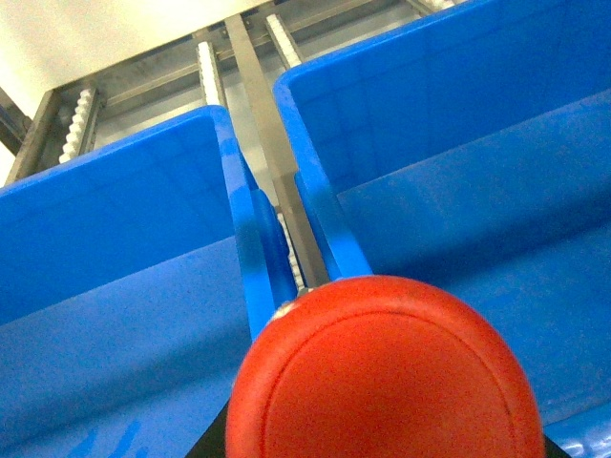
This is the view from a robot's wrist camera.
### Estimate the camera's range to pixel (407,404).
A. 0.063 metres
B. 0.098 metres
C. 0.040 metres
A.

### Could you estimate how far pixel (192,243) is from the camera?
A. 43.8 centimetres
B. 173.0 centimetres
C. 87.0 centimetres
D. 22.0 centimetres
A.

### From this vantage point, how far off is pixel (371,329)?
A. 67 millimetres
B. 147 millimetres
A.

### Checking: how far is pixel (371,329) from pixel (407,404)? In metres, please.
0.013 metres

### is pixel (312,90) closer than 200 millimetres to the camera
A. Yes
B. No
B.

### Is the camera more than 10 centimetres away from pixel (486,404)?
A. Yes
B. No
B.

